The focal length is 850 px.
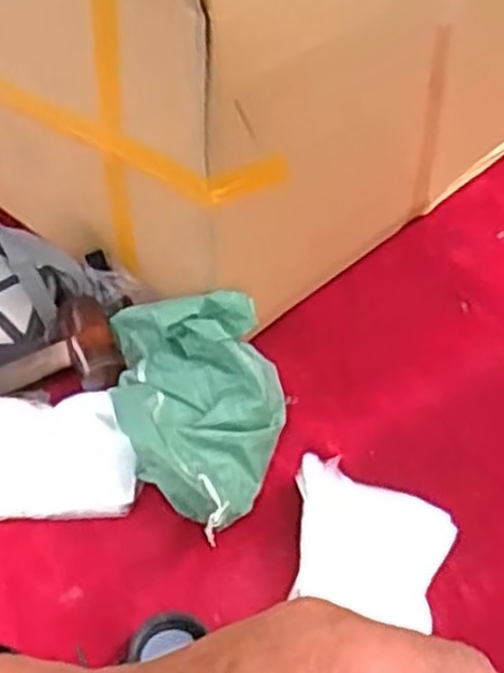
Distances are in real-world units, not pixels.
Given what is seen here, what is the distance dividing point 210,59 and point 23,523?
1.459 ft

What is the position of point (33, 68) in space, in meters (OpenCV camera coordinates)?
(-0.242, -0.298, 0.909)

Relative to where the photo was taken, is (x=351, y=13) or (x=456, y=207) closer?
(x=351, y=13)

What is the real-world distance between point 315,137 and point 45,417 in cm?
37.9

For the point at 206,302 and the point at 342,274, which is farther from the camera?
the point at 342,274

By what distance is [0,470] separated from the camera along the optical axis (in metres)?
0.802

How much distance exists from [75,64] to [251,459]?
0.446m

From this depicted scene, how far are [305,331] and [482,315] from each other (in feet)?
0.650

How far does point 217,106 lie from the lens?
674 millimetres

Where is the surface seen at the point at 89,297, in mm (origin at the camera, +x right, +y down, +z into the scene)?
(-174, -42, 899)

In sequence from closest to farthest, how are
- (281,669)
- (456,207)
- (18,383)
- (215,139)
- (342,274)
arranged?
(281,669), (215,139), (18,383), (342,274), (456,207)

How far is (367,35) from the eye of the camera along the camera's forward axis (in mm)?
765

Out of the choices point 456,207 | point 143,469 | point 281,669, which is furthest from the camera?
point 456,207

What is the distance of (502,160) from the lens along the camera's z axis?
45.31 inches

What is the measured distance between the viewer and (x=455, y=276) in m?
0.991

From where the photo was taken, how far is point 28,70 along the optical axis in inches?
35.99

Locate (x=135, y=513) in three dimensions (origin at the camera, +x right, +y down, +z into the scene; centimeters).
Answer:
(-10.7, 16.1, 78.5)

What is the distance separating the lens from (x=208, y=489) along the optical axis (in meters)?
0.710

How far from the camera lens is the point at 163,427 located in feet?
2.458

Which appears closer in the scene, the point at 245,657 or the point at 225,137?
the point at 245,657

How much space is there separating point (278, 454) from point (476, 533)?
0.190 m

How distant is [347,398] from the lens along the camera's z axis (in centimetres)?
89.4

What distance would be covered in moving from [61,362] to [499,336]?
1.550ft
